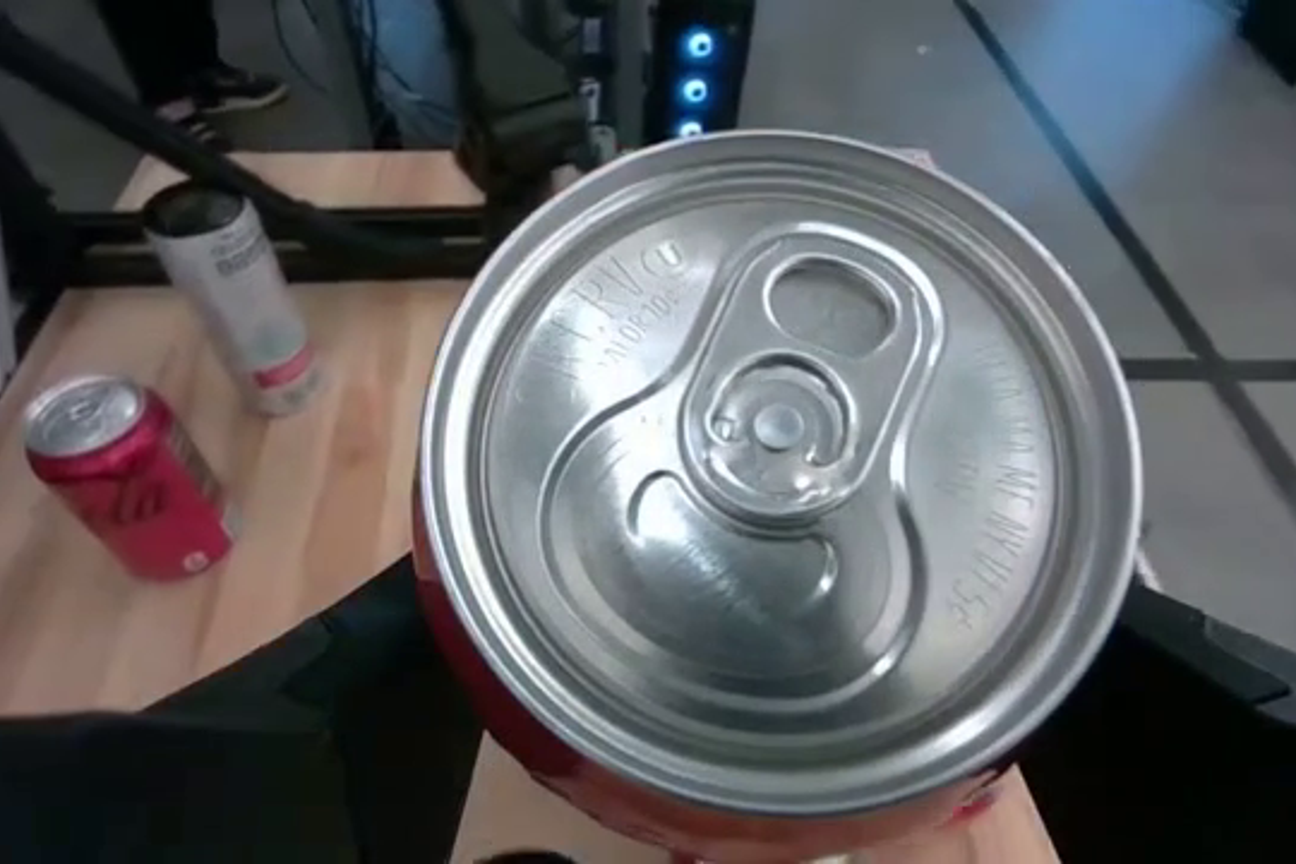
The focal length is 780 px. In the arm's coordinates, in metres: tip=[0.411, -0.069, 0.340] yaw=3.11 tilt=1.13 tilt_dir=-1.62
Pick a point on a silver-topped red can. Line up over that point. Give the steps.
Silver-topped red can: at (776, 502)
Where the gripper would land: (752, 558)
Offset right in the picture ≈ -0.004 m
Offset up in the picture ≈ -0.024 m (as if seen from straight overhead; perspective puts the point's pixel above the landing spot)
Picture right, in the arm's axes = (cos(yaw), sin(yaw)) = (cos(3.11), sin(3.11)) = (-1.000, 0.032)
Picture up, in the arm's axes = (-sin(yaw), cos(yaw)) = (-0.032, -1.000)
Move = offset right · picture right + offset up · picture up = -0.004 · (-1.000, 0.032) + (-0.024) · (-0.032, -1.000) = (0.005, 0.024) m
New position = tip + move = (0.411, -0.069) + (0.005, 0.024) = (0.416, -0.045) m
Length of the move = √(0.005² + 0.024²) = 0.025 m
Lined up before the move (within 0.02 m)? 0.025 ≥ 0.02, so no
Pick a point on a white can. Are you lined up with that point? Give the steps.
White can: at (207, 236)
Where the gripper would land: (752, 558)
Offset right in the picture ≈ -0.268 m
Offset up in the picture ≈ 0.311 m
Picture right, in the arm's axes = (cos(yaw), sin(yaw)) = (cos(3.11), sin(3.11)) = (-1.000, 0.032)
Picture up, in the arm's axes = (-sin(yaw), cos(yaw)) = (-0.032, -1.000)
Move = offset right · picture right + offset up · picture up = -0.268 · (-1.000, 0.032) + 0.311 · (-0.032, -1.000) = (0.258, -0.320) m
New position = tip + move = (0.411, -0.069) + (0.258, -0.320) = (0.669, -0.389) m
Length of the move = √(0.258² + (-0.320)²) = 0.411 m
Lined up (within 0.02 m)? 0.411 ≥ 0.02, so no
